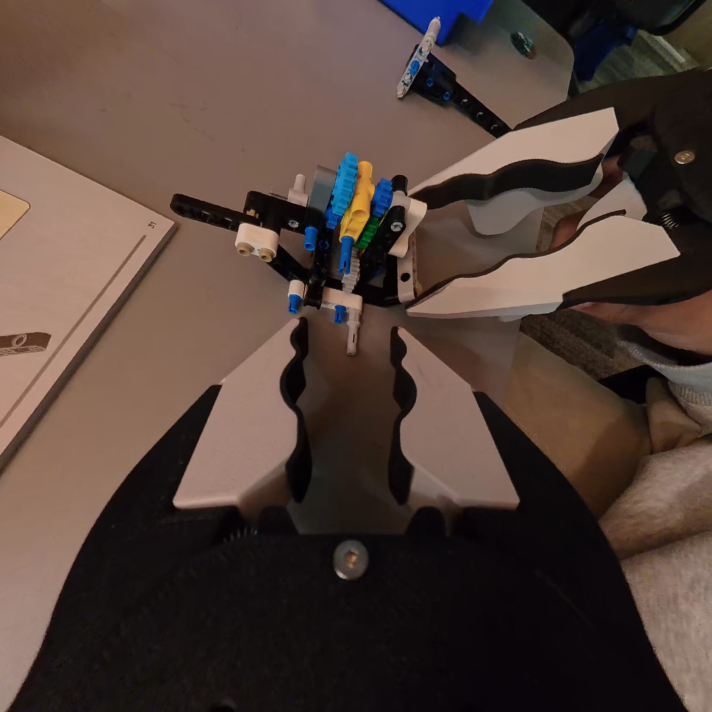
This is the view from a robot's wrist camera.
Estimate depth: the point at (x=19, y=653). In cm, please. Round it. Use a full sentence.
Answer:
The point at (x=19, y=653) lies at roughly 9 cm from the camera.
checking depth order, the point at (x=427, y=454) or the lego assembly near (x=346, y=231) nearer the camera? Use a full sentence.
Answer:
For the point at (x=427, y=454) versus the lego assembly near (x=346, y=231), closer to the camera is the point at (x=427, y=454).
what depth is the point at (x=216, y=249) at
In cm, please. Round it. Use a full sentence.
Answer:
Measured from the camera, the point at (x=216, y=249) is 15 cm away.
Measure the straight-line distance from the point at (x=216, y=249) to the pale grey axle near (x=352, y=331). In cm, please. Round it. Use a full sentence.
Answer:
The point at (x=216, y=249) and the pale grey axle near (x=352, y=331) sit about 8 cm from each other.
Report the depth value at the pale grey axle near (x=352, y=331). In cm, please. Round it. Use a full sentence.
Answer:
The camera sees the pale grey axle near (x=352, y=331) at a depth of 16 cm.
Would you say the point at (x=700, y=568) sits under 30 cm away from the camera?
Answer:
Yes
